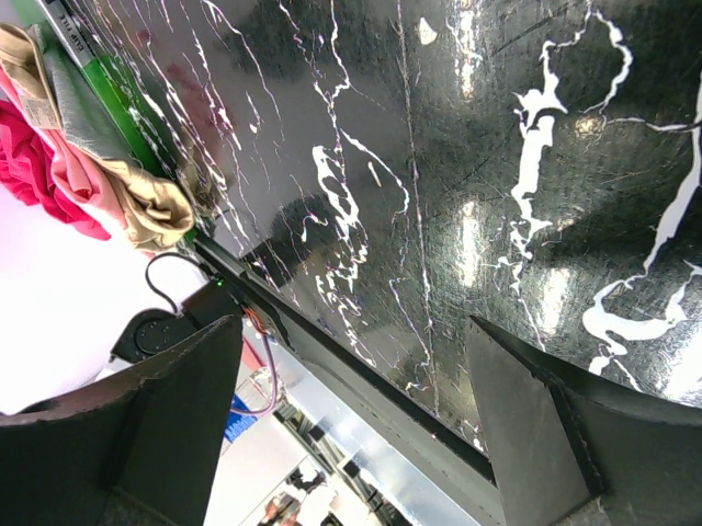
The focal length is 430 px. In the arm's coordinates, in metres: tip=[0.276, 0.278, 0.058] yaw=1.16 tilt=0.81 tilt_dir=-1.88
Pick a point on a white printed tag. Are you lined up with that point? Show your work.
White printed tag: at (40, 114)
Where the gripper would land, going straight down: (442, 245)
Gap right in the picture ≈ -0.405 m
Gap up in the picture ≈ -0.104 m (as if seen from straight overhead; perspective puts the point's pixel above the landing spot)
Picture right, in the arm's axes = (cos(yaw), sin(yaw)) = (cos(1.16), sin(1.16)) = (0.399, 0.917)
Picture up, in the arm's axes = (-sin(yaw), cos(yaw)) = (-0.917, 0.399)
Move = gap right · picture right + gap up · picture up = -0.405 · (0.399, 0.917) + (-0.104) · (-0.917, 0.399) = (-0.066, -0.413) m
Goal = tip + move = (0.276, 0.278) + (-0.066, -0.413) = (0.210, -0.135) m
Distance to move = √((-0.066)² + (-0.413)²) = 0.418 m
Lined up (within 0.02 m)? 0.418 ≥ 0.02, so no
